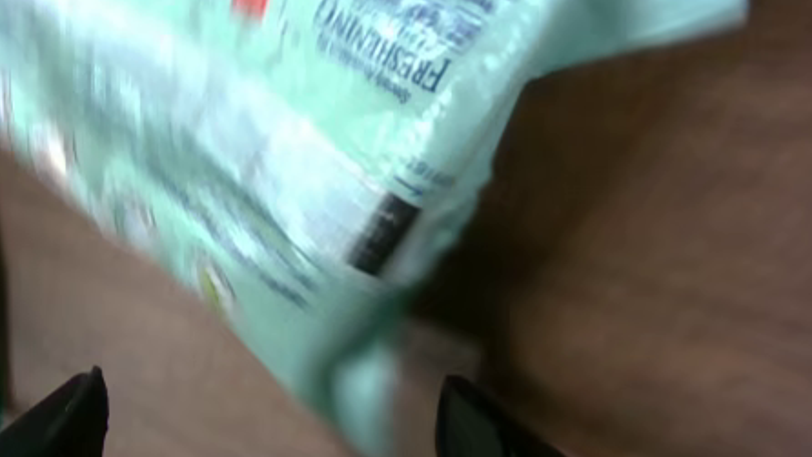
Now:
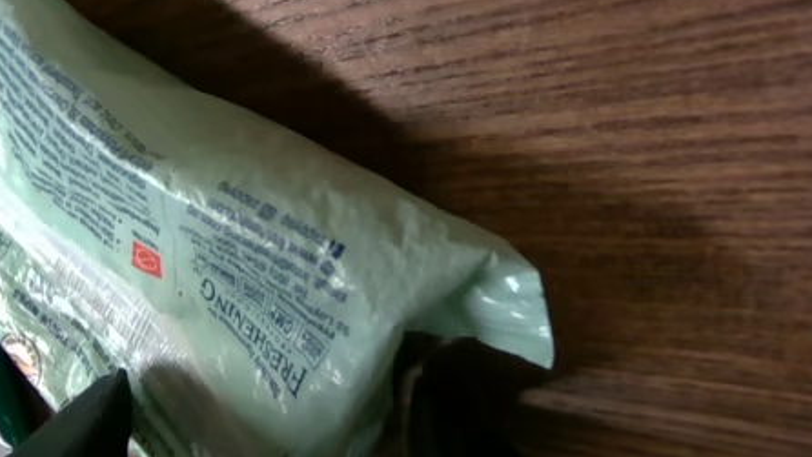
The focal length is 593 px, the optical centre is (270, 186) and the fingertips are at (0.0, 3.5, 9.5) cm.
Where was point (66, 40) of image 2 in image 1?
out of view
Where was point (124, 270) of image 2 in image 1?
[213, 24]
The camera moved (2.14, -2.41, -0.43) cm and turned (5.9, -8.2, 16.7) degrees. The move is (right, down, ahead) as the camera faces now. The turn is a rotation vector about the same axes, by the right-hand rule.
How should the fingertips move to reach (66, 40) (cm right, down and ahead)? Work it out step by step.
In image 1: out of view, so can't triangulate
Depth by eye ~ 9.3 cm
Right of the camera = (x - centre x) * depth / focal length = (66 - 270) * 9.3 / 593 = -3.2 cm
Down from the camera = (y - centre y) * depth / focal length = (40 - 186) * 9.3 / 593 = -2.3 cm
From the fingertips = (right, down, depth) - fingertips = (-3.2, -2.3, 9.3) - (0.0, 3.5, 9.5) = (-3.2, -5.8, -0.2) cm
Between the fingers? no
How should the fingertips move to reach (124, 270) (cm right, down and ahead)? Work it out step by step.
In image 1: (213, 24)
Lens distortion: small
With the camera's turn undone = (213, 24) rotated by (-5.9, 8.2, -16.7) degrees = (263, 99)
Disparity in y = 99 - 270 = -171 px
Pixels from centre = 99 - 186 = -87 px
Depth = (focal length * move down - pixels from centre * move ahead) / disparity = (593 * (-2.41) - (-87) * (-0.43)) / (-171) = (-1429.13 - 37.41) / (-171) = -1466.54 / (-171) = 8.6 cm
Right of the camera = (x - centre x) * depth / focal length = (124 - 270) * 8.6 / 593 = -2.1 cm
Down from the camera = (y - centre y) * depth / focal length = (270 - 186) * 8.6 / 593 = 1.2 cm
From the fingertips = (right, down, depth) - fingertips = (-2.1, 1.2, 8.6) - (0.0, 3.5, 9.5) = (-2.1, -2.3, -0.9) cm
Between the fingers? no
